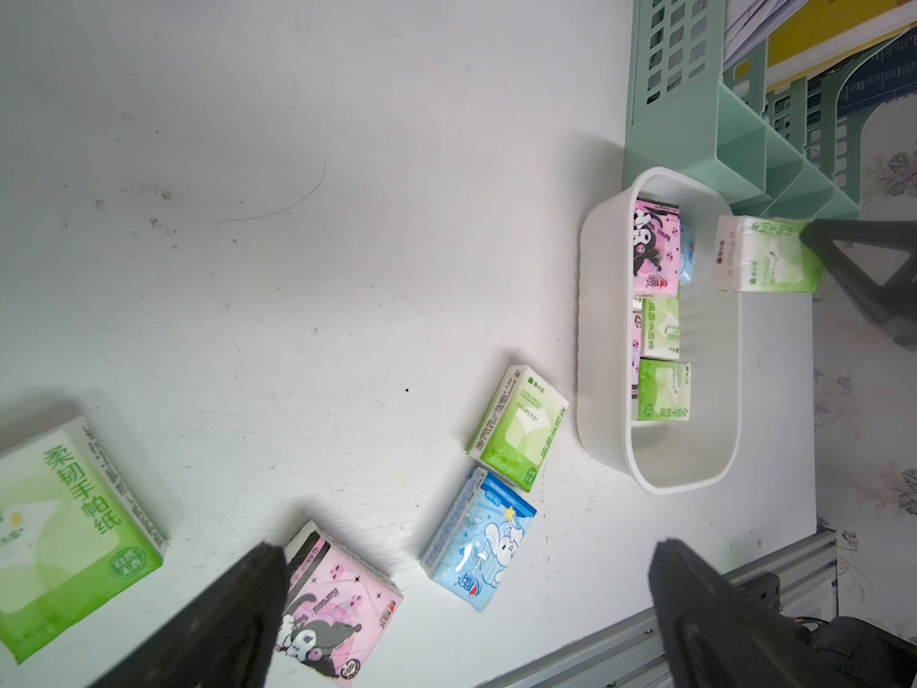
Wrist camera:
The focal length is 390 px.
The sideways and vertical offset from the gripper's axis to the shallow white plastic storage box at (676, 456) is 20.2 cm right and 18.0 cm down.
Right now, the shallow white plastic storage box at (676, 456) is 35.5 cm from the gripper tips.
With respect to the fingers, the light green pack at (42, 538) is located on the left.
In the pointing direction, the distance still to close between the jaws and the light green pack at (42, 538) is 4.5 cm.
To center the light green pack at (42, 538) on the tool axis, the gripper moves 17.5 cm left and 5.1 cm down.
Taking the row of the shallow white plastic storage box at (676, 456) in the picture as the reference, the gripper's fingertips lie below it.
